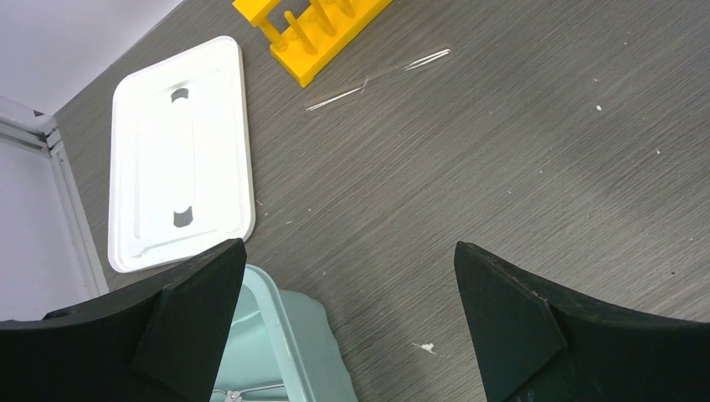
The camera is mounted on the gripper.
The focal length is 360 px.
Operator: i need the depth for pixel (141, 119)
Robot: 51.8 centimeters
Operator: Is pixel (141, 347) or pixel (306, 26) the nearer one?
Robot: pixel (141, 347)
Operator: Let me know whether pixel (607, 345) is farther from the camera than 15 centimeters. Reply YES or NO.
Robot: NO
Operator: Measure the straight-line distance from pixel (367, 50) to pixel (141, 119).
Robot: 34.1 centimeters
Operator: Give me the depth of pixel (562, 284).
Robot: 31.6 centimeters
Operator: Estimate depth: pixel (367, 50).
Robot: 43.3 centimeters
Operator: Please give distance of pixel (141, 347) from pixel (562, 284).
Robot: 33.3 centimeters
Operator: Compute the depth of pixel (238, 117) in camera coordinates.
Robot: 46.1 centimeters
